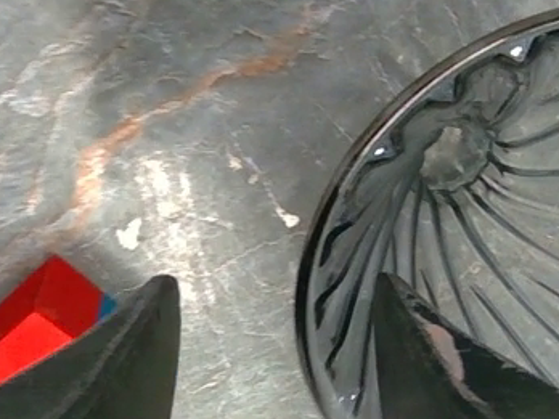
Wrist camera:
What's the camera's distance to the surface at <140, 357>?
10 cm.
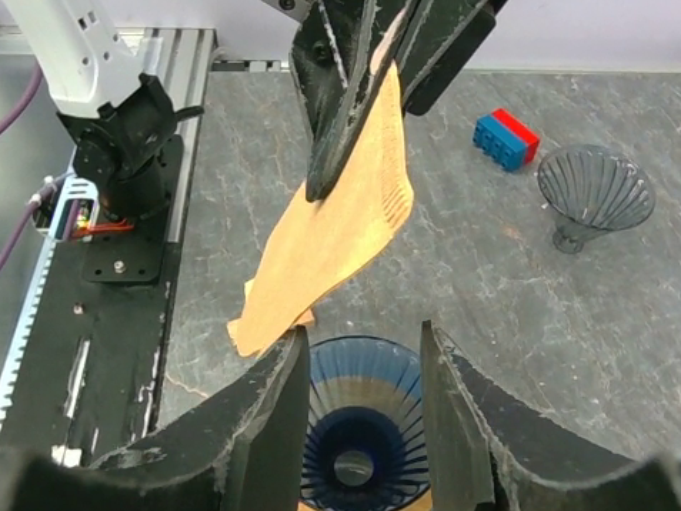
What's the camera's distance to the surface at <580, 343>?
55 cm.
